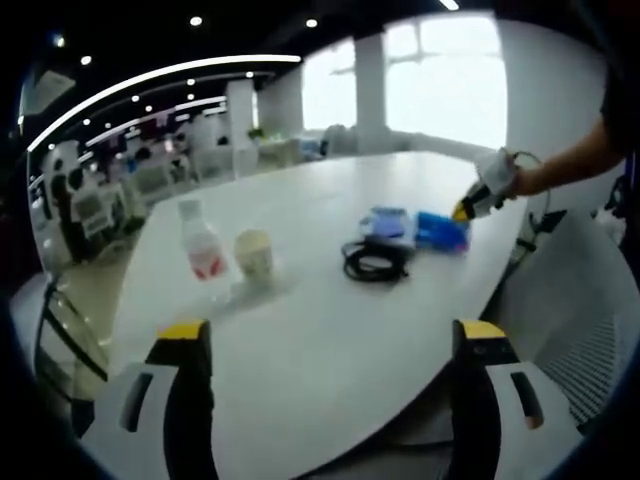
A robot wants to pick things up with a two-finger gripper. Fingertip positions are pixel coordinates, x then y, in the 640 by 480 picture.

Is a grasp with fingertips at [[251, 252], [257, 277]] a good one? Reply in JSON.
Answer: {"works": false, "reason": "finger_hits_object"}

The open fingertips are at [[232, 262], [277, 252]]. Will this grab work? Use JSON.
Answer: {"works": true}

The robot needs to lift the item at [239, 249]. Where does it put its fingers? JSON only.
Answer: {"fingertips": [[231, 262], [277, 250]]}

